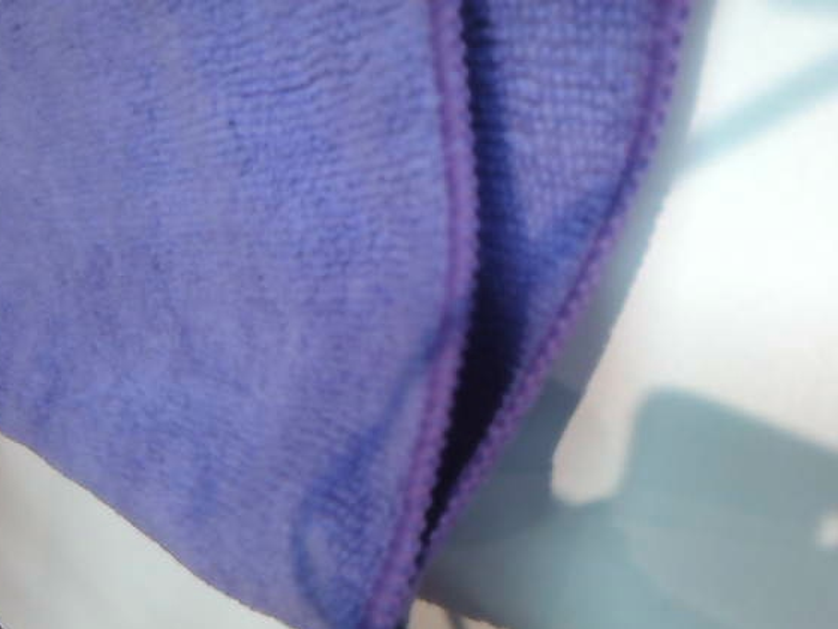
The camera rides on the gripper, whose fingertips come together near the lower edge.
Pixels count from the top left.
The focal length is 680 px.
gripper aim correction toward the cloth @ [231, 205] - left: 0.030 m and up: 0.041 m
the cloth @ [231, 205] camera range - 0.121 m
